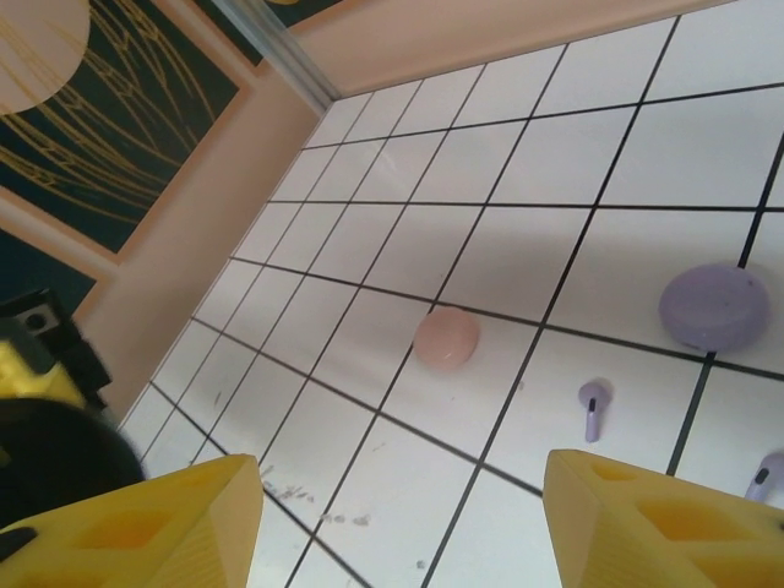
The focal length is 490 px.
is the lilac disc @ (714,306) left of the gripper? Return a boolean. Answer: false
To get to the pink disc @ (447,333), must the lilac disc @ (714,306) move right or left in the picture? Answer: left
